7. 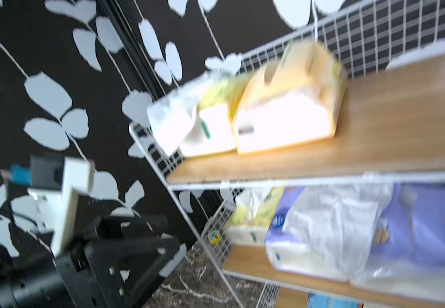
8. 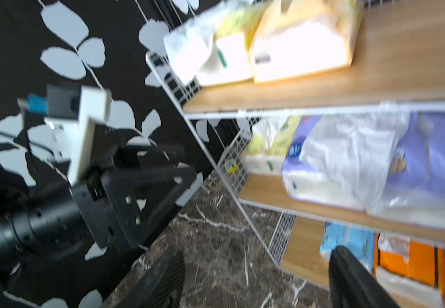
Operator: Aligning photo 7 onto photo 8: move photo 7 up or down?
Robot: Up
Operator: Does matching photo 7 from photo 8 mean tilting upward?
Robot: Yes
